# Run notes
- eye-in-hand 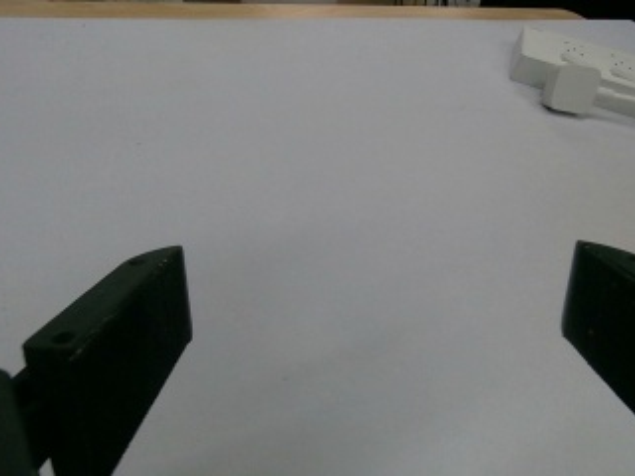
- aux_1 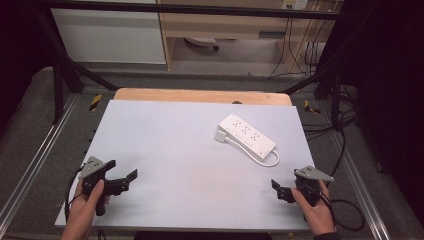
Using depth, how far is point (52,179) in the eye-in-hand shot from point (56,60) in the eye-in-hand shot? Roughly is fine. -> 130 mm.
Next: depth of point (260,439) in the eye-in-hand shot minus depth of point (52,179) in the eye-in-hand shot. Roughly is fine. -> -74 mm.
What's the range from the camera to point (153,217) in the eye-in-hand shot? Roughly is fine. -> 211 mm.
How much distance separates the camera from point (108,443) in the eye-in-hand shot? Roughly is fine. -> 69 mm.
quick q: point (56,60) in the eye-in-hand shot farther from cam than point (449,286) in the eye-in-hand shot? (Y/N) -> Y.
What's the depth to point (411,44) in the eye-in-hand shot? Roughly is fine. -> 407 mm.
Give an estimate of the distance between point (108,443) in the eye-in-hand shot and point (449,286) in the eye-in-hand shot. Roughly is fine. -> 166 mm.
